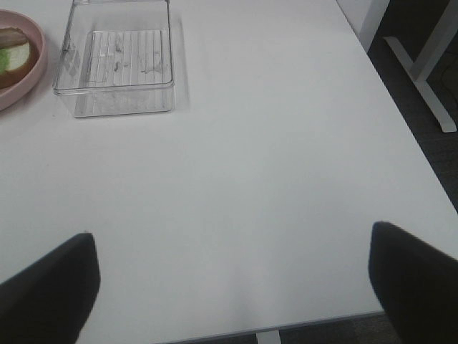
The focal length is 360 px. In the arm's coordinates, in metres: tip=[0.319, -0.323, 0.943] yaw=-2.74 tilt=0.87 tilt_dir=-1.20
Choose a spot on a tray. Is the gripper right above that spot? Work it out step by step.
Tray: at (118, 57)
Spot straight below the gripper: (213, 319)
Error right in the picture ≈ -0.136 m
Error up in the picture ≈ 0.338 m
Picture right, in the arm's axes = (cos(yaw), sin(yaw)) = (cos(-2.74), sin(-2.74)) = (-0.920, -0.391)
Picture up, in the arm's axes = (-sin(yaw), cos(yaw)) = (0.391, -0.920)
Move = error right * picture right + error up * picture up = -0.136 * (-0.920, -0.391) + 0.338 * (0.391, -0.920) = (0.257, -0.258) m
New position = tip + move = (0.319, -0.323) + (0.257, -0.258) = (0.576, -0.581) m
Length of the move = sqrt(0.257^2 + (-0.258)^2) = 0.364 m
Lined up (within 0.02 m)? 0.364 >= 0.02, so no
